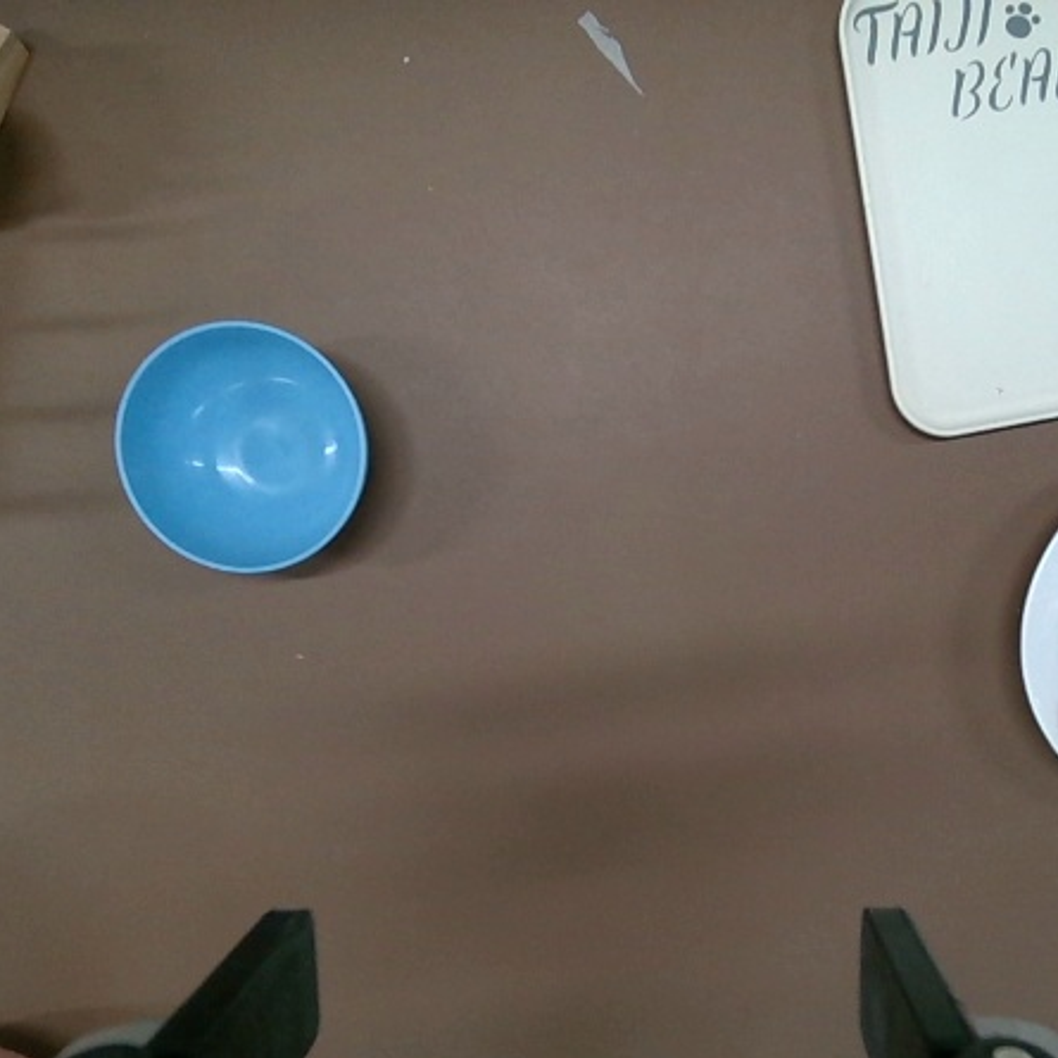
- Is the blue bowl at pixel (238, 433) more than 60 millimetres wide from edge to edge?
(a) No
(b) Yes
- (b)
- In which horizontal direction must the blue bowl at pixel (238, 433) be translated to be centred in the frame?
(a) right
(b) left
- (a)
